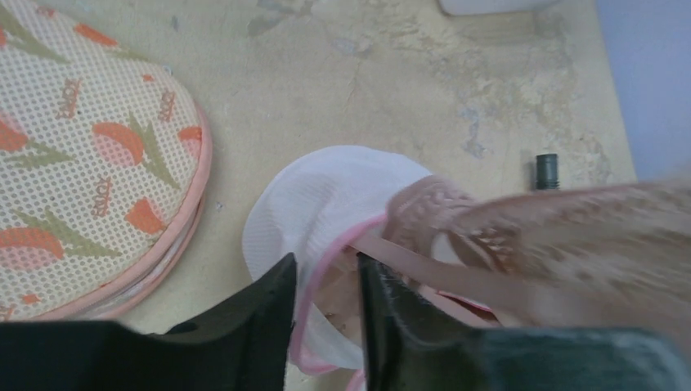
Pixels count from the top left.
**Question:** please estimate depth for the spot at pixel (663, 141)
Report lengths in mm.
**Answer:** 534 millimeters

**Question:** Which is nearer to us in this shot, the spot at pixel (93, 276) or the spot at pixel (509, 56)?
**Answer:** The spot at pixel (93, 276)

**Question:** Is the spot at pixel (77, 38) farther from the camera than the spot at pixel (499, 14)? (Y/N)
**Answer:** N

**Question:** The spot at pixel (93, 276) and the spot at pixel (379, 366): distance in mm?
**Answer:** 171 millimeters

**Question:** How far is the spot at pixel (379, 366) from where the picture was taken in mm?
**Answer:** 97 millimeters

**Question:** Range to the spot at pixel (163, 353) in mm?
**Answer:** 44 millimeters

